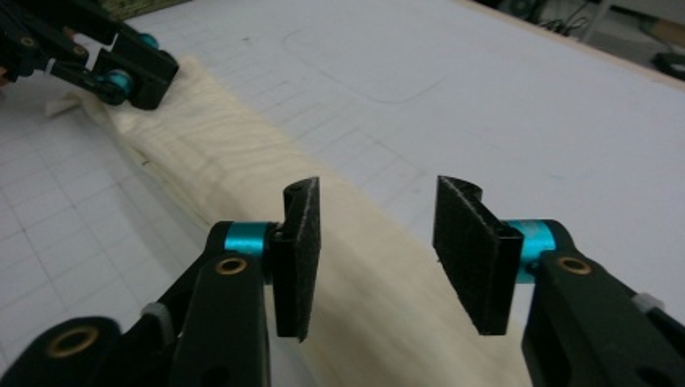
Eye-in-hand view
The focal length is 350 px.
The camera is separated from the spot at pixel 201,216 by 0.191 m.
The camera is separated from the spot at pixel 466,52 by 0.336 m.
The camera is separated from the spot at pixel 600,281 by 0.062 m.
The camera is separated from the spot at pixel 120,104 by 0.222 m.
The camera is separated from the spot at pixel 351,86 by 0.284 m.
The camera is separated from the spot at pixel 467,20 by 0.384 m.
